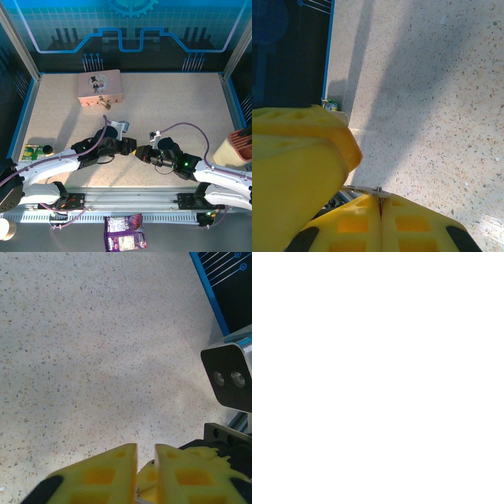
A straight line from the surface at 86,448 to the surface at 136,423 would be 0.08 meters long.
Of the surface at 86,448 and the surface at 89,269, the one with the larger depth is the surface at 89,269.
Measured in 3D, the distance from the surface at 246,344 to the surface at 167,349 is 0.29 meters.
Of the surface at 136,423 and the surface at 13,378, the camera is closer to the surface at 13,378.
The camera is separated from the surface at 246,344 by 0.10 meters.
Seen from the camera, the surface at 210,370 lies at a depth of 0.13 meters.
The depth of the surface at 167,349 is 0.38 meters.
